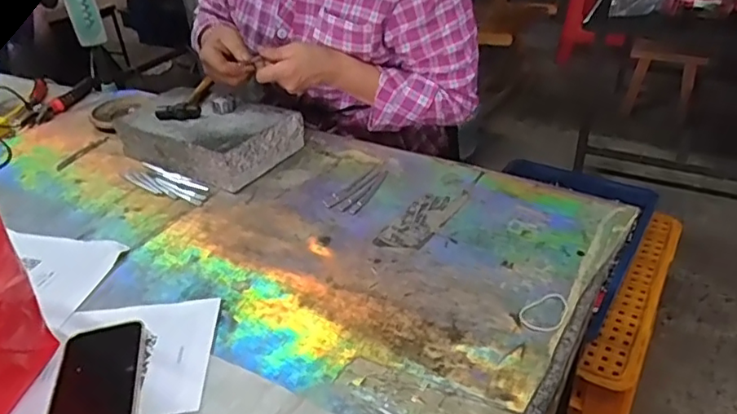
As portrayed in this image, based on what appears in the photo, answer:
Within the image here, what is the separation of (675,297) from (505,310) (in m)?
0.879

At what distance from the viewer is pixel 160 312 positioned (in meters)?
0.578

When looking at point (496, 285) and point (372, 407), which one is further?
point (496, 285)

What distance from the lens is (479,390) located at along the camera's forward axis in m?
0.488

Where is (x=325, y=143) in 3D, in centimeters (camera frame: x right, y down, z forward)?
(-6.4, -9.5, 85.7)

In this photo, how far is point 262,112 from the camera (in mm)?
823

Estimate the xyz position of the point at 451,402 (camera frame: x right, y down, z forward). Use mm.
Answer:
(69, 164, 482)

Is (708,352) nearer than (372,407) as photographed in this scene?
No

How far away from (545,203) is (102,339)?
508 millimetres

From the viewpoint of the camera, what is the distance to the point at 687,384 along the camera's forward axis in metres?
1.068

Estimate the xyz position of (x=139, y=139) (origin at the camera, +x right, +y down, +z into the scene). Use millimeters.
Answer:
(-321, -94, 809)

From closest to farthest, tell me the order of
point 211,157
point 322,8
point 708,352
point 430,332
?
point 430,332, point 211,157, point 322,8, point 708,352

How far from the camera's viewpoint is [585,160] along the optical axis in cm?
162.7

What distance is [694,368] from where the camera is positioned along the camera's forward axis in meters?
1.093

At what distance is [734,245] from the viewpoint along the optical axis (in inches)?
52.24

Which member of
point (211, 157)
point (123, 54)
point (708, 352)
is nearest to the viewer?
point (211, 157)

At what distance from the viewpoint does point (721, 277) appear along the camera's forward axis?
129.2 centimetres

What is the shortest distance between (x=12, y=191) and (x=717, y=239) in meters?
1.414

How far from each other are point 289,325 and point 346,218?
185 millimetres

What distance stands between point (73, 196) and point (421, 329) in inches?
19.87

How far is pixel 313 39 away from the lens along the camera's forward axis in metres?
0.860

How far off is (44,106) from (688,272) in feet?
4.467

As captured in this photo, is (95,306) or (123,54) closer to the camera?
(95,306)
